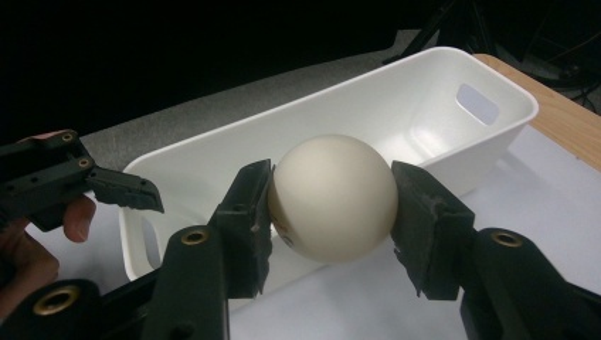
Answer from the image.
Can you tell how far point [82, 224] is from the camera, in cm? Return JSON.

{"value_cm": 18.4}

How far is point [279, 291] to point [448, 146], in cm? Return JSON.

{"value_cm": 20.5}

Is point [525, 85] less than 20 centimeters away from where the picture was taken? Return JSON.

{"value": false}

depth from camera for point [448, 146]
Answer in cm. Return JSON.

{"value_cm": 29.7}

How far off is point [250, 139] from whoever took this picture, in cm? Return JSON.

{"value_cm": 23.7}

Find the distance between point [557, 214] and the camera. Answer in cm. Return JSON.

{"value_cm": 25.8}

